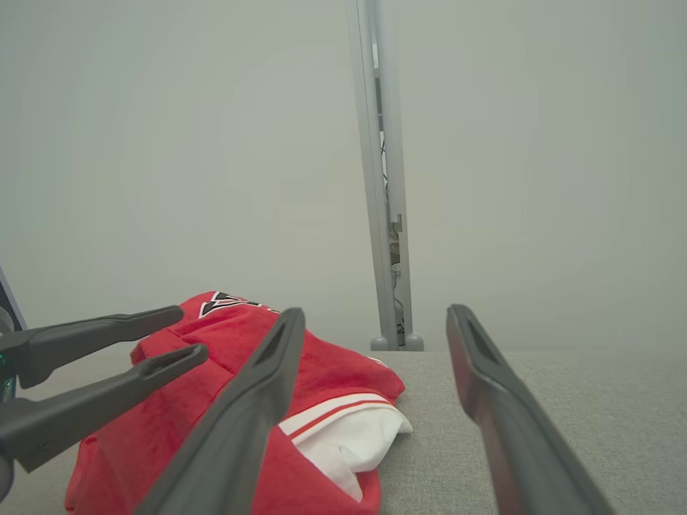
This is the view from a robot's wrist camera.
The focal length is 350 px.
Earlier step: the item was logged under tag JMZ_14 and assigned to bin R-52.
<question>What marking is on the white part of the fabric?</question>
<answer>It has a red stripe running across it.</answer>
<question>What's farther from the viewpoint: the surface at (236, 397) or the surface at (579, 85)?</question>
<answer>The surface at (579, 85).</answer>
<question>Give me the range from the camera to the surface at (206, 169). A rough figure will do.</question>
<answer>736 millimetres.</answer>
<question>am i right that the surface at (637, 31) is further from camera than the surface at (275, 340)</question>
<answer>Yes.</answer>
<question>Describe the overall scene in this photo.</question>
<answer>A crumpled red garment with white parts lies on a flat grey surface in front of pale panels. Dark gripper fingers reach in from the left and the bottom. A vertical metal frame with some wiring stands in a gap between the panels.</answer>
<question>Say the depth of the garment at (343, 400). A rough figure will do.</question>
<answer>257 millimetres.</answer>
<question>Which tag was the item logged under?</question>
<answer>JMZ_14</answer>
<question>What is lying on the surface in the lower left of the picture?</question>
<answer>A crumpled red and white garment</answer>
